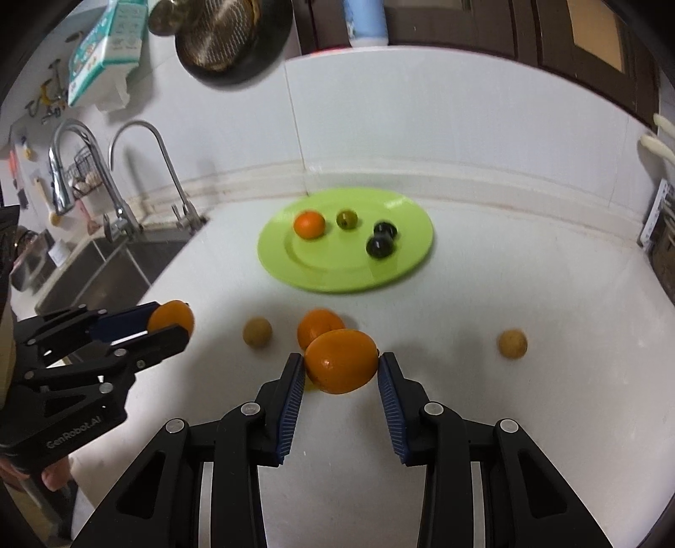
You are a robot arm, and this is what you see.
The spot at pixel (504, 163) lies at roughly 31.1 cm from the camera.
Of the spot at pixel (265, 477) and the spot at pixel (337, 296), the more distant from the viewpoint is the spot at pixel (337, 296).
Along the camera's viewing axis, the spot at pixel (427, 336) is 21.8 cm out.
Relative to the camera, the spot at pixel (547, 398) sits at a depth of 15.3 cm.
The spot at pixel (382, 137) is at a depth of 34.4 cm.
